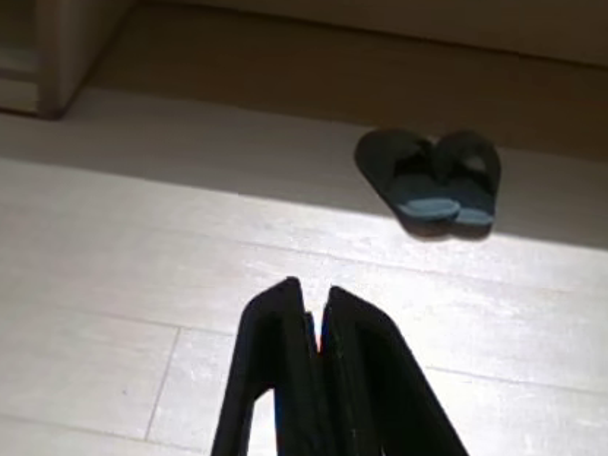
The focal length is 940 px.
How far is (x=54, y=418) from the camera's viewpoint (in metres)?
0.983

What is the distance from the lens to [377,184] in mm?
1459

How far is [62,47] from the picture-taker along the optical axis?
1.462 meters

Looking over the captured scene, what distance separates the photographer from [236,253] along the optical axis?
1277 mm

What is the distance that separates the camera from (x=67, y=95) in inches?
60.33

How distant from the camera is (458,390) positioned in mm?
1107

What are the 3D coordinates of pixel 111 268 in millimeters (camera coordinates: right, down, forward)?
(-251, 53, 1212)

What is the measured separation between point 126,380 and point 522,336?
0.505 m

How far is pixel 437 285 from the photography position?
4.181 ft

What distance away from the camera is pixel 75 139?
1462 millimetres

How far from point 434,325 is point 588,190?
0.461m

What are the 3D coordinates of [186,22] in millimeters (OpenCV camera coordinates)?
(-232, -390, 1866)

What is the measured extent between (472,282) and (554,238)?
18.7cm

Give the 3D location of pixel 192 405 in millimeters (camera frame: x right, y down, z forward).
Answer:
(-126, 198, 1027)

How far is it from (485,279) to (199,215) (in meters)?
0.406

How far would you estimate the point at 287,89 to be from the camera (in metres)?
1.687

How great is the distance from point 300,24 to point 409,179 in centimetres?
59.7
